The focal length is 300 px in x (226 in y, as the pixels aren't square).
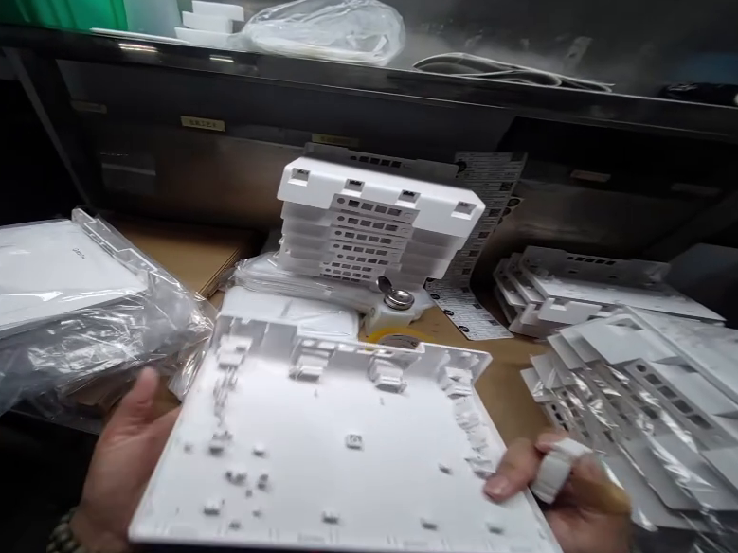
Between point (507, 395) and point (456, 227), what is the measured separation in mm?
326

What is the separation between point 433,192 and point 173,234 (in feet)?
1.762

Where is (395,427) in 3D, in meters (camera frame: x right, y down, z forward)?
(0.018, 0.142, 0.208)

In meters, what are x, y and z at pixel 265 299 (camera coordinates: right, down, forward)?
(-0.171, 0.050, 0.467)

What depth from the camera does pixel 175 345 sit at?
30.7cm

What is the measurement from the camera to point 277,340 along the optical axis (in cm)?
21.7

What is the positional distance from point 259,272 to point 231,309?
97mm

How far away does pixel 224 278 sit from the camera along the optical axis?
482 millimetres

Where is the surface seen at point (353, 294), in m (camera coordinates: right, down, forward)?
(-0.028, 0.041, 0.500)

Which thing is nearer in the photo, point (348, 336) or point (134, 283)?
point (134, 283)

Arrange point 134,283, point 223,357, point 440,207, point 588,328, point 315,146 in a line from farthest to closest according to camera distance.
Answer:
1. point 315,146
2. point 588,328
3. point 440,207
4. point 134,283
5. point 223,357

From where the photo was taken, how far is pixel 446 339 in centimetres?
51.8

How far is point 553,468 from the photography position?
0.200 m

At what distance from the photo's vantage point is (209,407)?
167 mm

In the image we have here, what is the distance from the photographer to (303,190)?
0.344m

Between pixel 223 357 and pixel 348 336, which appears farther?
pixel 348 336

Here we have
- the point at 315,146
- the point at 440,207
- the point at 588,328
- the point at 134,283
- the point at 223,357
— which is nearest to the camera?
the point at 223,357

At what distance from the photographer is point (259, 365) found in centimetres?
21.3

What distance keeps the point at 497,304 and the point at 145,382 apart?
1.991ft

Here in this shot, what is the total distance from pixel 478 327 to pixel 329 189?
1.346 feet

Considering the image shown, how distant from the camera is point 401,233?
39.5cm

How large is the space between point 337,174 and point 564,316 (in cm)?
43.4

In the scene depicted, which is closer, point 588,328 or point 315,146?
point 588,328
